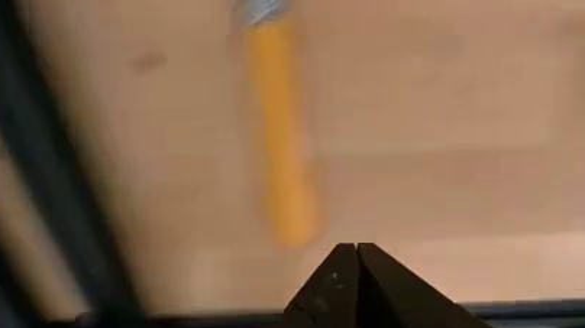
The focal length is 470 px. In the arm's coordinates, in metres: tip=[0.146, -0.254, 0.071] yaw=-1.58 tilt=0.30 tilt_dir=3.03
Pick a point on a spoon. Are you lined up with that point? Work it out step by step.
Spoon: at (275, 107)
Spot straight below the gripper: (345, 103)
Error right in the image ~ -0.025 m
Error up in the image ~ -0.001 m
Image right, in the arm's axes = (cos(yaw), sin(yaw)) = (cos(-1.58), sin(-1.58)) = (-0.009, -1.000)
Image up, in the arm's axes = (-sin(yaw), cos(yaw)) = (1.000, -0.009)
Move = error right * image right + error up * image up = -0.025 * (-0.009, -1.000) + (-0.001) * (1.000, -0.009) = (-0.001, 0.025) m
Target = tip + move = (0.146, -0.254) + (-0.001, 0.025) = (0.145, -0.229) m
Length of the move = sqrt((-0.001)**2 + 0.025**2) = 0.025 m
Lined up (within 0.02 m)? 0.025 >= 0.02, so no
